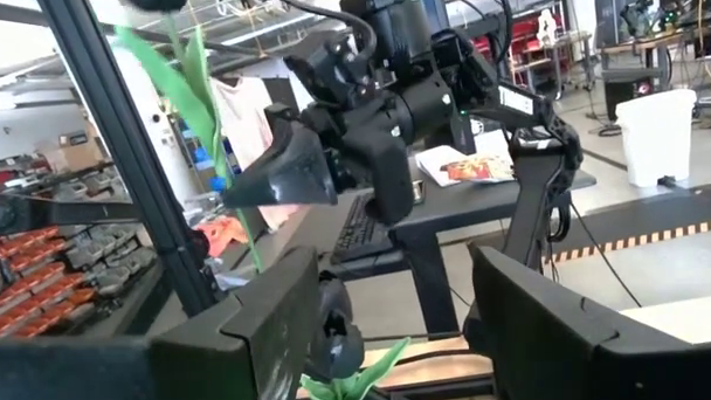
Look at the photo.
<question>Which is the more faraway one, the point at 497,94 or the tulip seen at 187,74?</question>
<answer>point at 497,94</answer>
<question>Please give distance of the tulip seen at 187,74 from the point at 21,16. (Unit: cm) Just the number.</question>
<answer>352.0</answer>
<question>Between the point at 364,230 and the point at 407,49, which is at greater depth?</question>
<answer>point at 364,230</answer>
<question>I wonder if the point at 21,16 is further away from the camera than the point at 468,77. Yes or no?</question>
<answer>yes</answer>
<question>Which is the closer of the two, the point at 429,165 or the point at 214,297?</question>
<answer>point at 214,297</answer>
